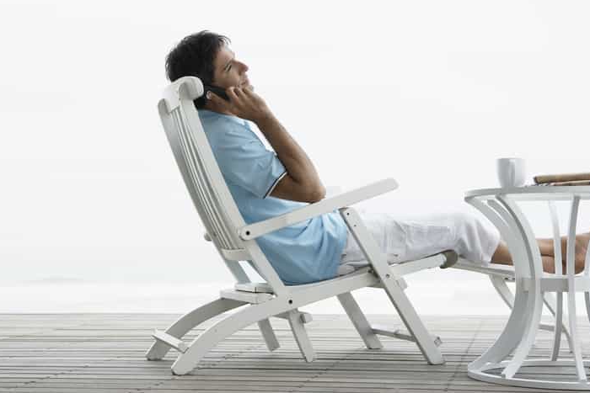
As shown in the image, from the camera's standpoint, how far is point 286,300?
5485 mm

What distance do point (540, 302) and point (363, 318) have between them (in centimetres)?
152

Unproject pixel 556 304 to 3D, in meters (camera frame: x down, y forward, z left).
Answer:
(0.32, 5.26, -0.79)

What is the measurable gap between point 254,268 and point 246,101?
0.53 meters

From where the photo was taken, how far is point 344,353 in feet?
20.9

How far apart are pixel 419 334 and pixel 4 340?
103 inches

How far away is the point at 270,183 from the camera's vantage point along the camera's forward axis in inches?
220

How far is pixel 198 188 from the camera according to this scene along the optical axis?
5.72m

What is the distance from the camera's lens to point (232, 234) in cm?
545

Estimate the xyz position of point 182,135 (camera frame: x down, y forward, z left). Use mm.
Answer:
(-193, 5510, 353)

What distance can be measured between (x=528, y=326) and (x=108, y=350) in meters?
2.23

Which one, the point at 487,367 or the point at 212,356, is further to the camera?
the point at 212,356

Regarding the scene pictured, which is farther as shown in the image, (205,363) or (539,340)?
(539,340)

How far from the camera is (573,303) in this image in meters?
4.92

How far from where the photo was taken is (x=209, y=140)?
577 cm

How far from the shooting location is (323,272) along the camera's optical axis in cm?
575

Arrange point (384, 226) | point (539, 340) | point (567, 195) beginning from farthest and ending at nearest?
point (539, 340)
point (384, 226)
point (567, 195)

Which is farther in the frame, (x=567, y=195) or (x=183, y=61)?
(x=183, y=61)

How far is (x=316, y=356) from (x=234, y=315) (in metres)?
0.93

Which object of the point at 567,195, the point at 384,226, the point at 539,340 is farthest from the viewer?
the point at 539,340

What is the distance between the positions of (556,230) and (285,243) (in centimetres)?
97

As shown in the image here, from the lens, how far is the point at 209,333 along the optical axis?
17.8 feet

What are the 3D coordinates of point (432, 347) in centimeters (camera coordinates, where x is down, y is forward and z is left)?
(49, 567, -45)
